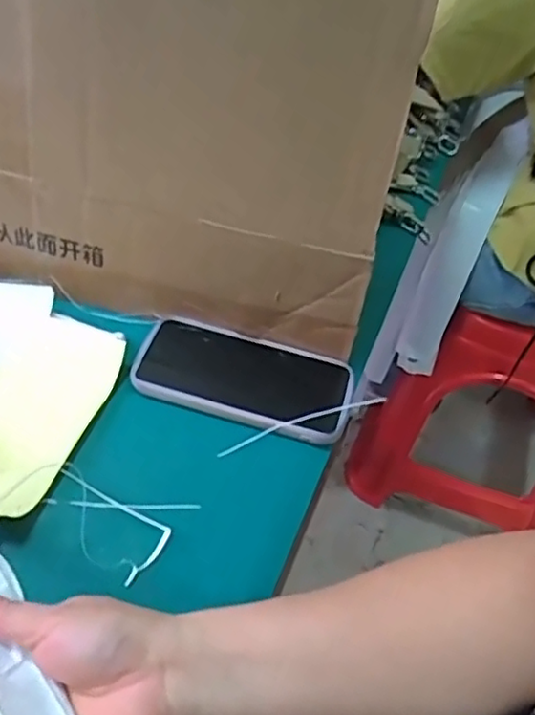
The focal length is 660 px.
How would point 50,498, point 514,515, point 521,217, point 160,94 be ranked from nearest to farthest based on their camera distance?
1. point 50,498
2. point 160,94
3. point 521,217
4. point 514,515

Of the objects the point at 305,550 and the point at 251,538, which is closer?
the point at 251,538

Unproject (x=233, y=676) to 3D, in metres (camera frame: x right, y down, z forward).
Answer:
(-0.016, 0.151, 0.308)

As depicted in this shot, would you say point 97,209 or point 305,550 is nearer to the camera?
point 97,209

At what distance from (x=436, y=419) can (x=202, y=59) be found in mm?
1169

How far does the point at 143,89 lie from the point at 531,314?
2.150 ft

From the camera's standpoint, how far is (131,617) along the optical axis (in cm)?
31.3

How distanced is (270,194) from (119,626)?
324mm

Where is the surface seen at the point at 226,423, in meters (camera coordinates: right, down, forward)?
(-0.031, 0.051, 0.507)

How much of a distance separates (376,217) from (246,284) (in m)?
0.117

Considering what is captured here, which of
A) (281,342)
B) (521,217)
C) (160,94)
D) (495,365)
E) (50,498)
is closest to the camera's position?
(50,498)

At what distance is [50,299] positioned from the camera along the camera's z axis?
0.556 metres

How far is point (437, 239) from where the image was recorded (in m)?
0.943

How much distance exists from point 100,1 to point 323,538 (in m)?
1.010

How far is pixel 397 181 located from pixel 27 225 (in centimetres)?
40.4

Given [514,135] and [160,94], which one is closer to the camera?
[160,94]

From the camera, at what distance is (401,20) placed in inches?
18.10

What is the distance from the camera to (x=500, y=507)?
1175mm

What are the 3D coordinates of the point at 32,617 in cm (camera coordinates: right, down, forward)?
(-11.6, 12.7, 31.7)

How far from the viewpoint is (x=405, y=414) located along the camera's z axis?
3.836ft

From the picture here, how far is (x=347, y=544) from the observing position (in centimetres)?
125.0

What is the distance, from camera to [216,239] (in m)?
0.514

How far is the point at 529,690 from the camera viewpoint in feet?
1.032
